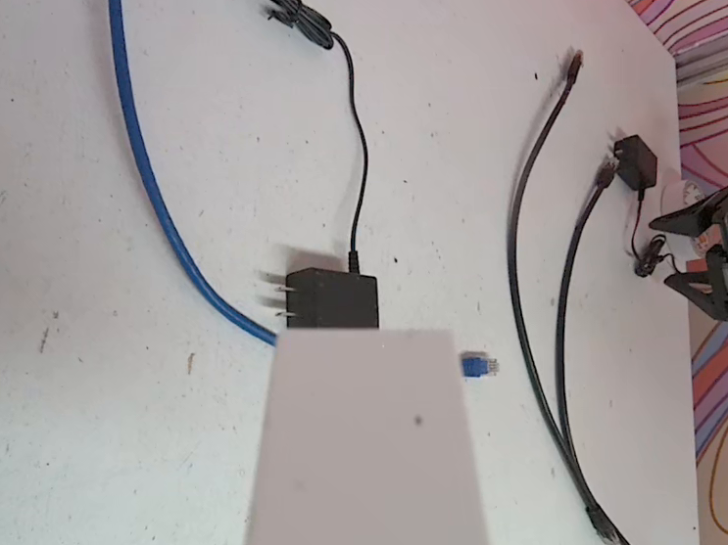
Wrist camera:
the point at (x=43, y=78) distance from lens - 29.4 cm
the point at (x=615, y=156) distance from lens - 70.3 cm
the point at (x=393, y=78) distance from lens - 46.7 cm
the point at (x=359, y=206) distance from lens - 41.0 cm
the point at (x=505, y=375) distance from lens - 50.6 cm
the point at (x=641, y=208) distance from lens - 72.3 cm
